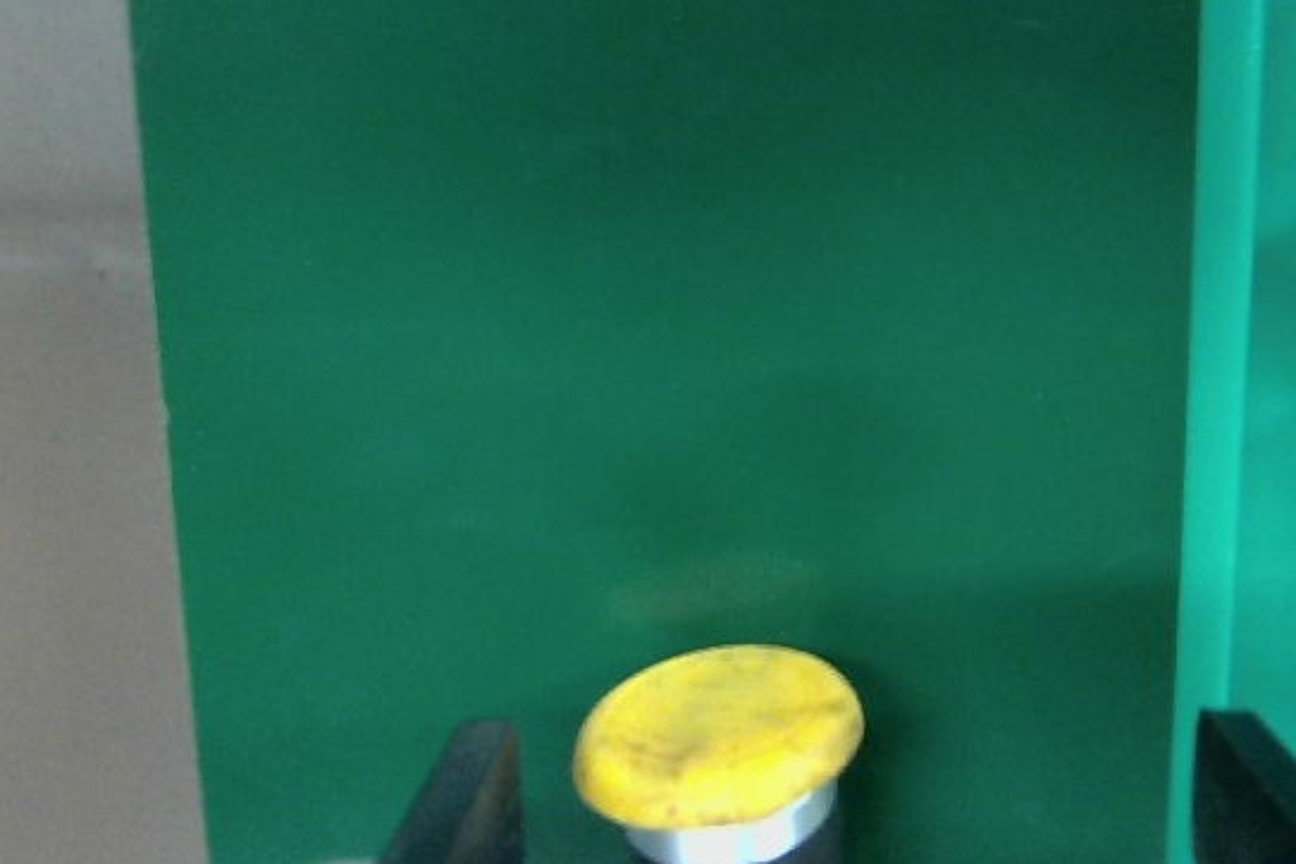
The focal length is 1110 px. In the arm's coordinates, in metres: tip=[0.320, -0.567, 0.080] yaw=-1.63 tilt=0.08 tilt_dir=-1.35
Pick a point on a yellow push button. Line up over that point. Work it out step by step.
Yellow push button: at (717, 736)
Spot straight below the gripper: (850, 740)
Gap right in the image ≈ -0.019 m
Gap up in the image ≈ 0.006 m
Image right, in the arm's axes = (cos(yaw), sin(yaw)) = (cos(-1.63), sin(-1.63)) = (-0.059, -0.998)
Image up, in the arm's axes = (-sin(yaw), cos(yaw)) = (0.998, -0.059)
Move = gap right × image right + gap up × image up = -0.019 × (-0.059, -0.998) + 0.006 × (0.998, -0.059) = (0.007, 0.019) m
New position = tip + move = (0.320, -0.567) + (0.007, 0.019) = (0.327, -0.548) m
Distance to move = √(0.007² + 0.019²) = 0.02025 m
Already lined up (within 0.02 m)? 0.02025 ≥ 0.02, so no
